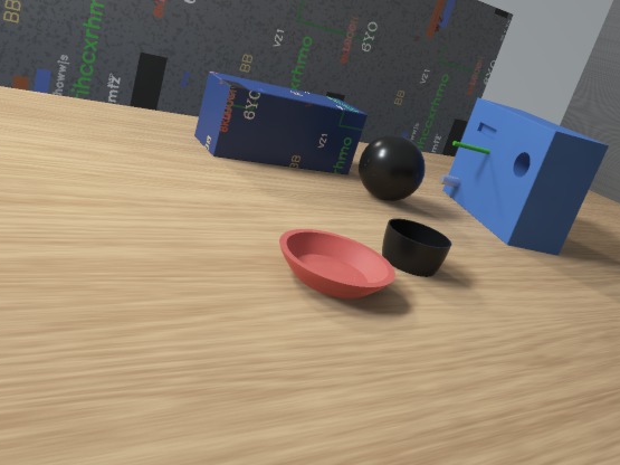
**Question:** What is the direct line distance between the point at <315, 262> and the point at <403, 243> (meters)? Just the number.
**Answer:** 0.062

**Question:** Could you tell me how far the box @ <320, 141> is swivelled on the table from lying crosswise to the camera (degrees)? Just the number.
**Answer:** 28

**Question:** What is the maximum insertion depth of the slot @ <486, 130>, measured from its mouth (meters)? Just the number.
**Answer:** 0.004

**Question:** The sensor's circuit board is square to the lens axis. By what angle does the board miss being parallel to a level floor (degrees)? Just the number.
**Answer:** 70

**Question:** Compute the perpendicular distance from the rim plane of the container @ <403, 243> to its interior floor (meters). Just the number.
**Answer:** 0.019

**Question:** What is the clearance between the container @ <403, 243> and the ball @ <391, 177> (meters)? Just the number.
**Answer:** 0.086

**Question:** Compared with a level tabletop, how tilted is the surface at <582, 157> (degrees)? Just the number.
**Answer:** 90

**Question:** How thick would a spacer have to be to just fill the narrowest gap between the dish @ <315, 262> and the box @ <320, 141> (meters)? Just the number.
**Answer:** 0.164

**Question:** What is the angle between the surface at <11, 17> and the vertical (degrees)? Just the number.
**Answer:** 0

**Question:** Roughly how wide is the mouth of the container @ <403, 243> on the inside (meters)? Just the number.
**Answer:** 0.040

